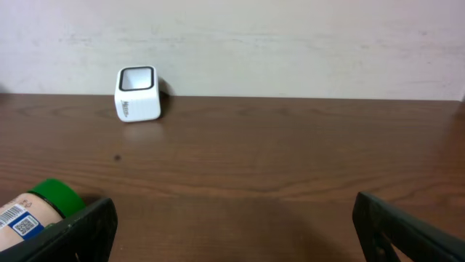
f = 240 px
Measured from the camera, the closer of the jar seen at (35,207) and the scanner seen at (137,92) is the jar.
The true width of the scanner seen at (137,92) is 9 centimeters.
